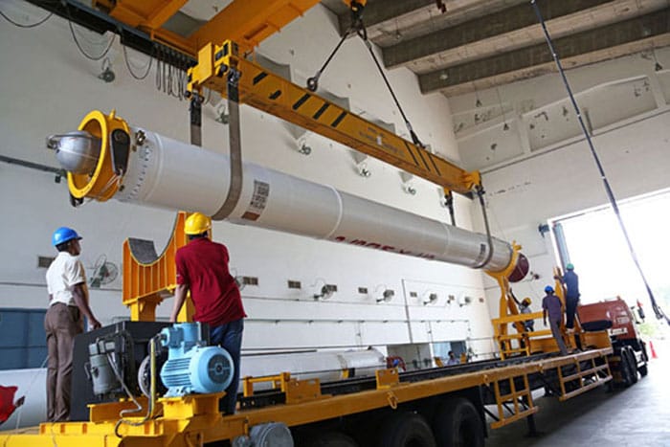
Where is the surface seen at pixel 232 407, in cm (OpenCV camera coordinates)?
(-63, 113, 298)

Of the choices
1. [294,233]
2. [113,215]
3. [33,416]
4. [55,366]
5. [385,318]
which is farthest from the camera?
[385,318]

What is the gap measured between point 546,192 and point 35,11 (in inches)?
578

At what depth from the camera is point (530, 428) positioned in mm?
5906

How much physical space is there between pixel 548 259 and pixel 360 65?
341 inches

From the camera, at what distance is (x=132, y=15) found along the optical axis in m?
7.19

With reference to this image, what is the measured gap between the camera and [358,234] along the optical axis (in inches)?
205

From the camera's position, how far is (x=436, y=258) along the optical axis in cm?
668

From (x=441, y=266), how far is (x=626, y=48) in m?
8.53

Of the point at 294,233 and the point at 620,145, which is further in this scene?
the point at 620,145

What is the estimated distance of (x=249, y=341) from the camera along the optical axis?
826cm

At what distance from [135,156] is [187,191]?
18.5 inches

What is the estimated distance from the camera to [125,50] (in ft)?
26.0

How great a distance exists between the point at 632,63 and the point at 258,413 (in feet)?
54.9

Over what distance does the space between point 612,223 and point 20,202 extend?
15781 mm

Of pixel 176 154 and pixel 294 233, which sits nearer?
pixel 176 154

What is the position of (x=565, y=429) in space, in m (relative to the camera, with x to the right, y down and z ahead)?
(2.94, 2.63, 6.18)

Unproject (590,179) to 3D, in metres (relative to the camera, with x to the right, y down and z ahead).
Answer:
(8.04, -1.39, 15.25)

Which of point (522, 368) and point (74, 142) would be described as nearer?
point (74, 142)

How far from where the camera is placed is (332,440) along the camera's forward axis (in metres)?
3.25

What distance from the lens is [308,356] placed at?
8031 mm

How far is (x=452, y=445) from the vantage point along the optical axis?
4289 millimetres

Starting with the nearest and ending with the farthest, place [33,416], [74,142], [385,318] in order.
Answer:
[74,142] → [33,416] → [385,318]
